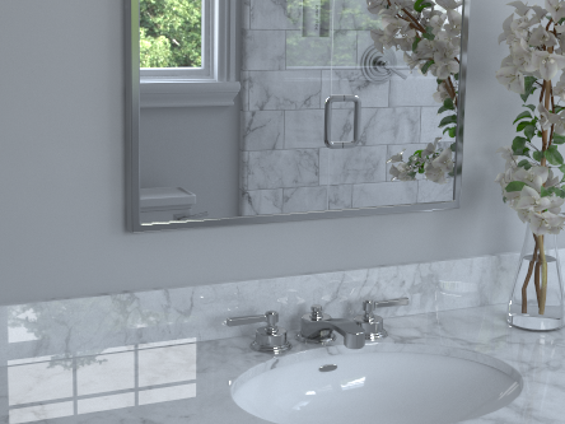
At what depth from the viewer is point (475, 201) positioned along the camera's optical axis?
236cm

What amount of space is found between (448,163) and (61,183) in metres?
0.78

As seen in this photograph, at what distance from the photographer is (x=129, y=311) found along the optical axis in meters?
2.09

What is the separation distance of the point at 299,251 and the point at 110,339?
40 centimetres

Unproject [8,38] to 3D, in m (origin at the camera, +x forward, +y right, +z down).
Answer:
(1.93, -0.46, -0.29)

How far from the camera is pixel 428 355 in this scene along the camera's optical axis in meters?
2.16

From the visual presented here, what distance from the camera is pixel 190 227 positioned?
2.09 meters

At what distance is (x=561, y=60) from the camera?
6.44ft

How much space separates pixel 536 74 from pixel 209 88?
2.00ft

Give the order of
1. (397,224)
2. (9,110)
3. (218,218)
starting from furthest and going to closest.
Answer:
(397,224), (218,218), (9,110)

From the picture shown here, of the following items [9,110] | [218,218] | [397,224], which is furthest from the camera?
[397,224]

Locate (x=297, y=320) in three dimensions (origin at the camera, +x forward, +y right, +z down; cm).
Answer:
(223, 3, 21)

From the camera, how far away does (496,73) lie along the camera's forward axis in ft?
6.90

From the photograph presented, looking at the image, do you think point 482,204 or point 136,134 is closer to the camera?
point 136,134

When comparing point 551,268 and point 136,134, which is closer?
point 136,134

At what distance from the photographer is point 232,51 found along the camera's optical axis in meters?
2.06

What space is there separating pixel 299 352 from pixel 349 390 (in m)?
0.14

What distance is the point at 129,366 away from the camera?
6.64 ft

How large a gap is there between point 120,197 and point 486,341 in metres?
0.75

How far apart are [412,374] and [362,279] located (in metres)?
0.23

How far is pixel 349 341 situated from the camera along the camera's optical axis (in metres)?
2.02

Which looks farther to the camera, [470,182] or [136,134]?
[470,182]

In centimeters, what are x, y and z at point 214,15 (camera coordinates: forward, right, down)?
(203, -12, -35)
